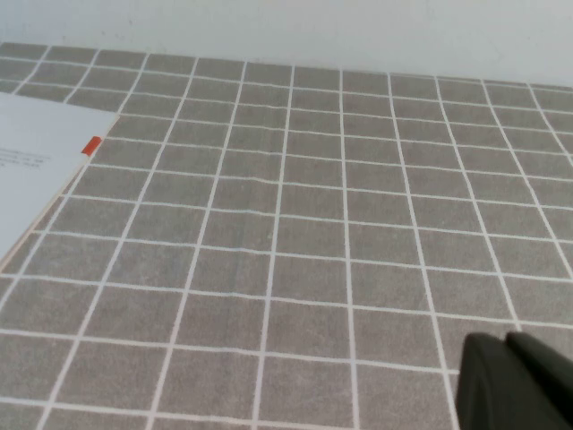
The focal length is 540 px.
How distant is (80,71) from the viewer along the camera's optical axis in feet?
1.683

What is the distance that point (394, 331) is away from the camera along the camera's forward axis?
1.018 feet

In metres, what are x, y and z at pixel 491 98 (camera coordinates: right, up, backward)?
(0.204, 0.126, -0.542)

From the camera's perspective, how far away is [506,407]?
84mm

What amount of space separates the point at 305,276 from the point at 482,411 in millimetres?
240

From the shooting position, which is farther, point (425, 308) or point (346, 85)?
point (346, 85)

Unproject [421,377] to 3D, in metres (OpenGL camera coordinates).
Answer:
(0.072, -0.080, -0.288)

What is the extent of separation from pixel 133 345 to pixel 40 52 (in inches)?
14.76

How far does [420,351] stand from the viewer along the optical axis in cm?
30.1

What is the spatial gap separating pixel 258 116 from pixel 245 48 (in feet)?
0.380

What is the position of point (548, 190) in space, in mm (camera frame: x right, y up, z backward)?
(207, 28, -430)

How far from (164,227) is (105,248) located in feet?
0.130

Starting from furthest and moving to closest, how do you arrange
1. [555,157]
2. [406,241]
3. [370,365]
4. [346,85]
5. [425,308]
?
[346,85] > [555,157] > [406,241] > [425,308] > [370,365]

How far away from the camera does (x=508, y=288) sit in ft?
1.129

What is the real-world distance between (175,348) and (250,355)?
40 mm

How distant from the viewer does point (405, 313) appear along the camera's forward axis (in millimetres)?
321

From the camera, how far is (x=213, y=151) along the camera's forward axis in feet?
1.416

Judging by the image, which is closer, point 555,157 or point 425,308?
point 425,308

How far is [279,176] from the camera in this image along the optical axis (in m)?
0.414

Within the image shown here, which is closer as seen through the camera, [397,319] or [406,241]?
[397,319]

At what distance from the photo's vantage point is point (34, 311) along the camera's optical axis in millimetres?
299

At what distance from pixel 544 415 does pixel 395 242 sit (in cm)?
28.9

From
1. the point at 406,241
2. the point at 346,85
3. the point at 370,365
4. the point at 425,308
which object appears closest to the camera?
the point at 370,365
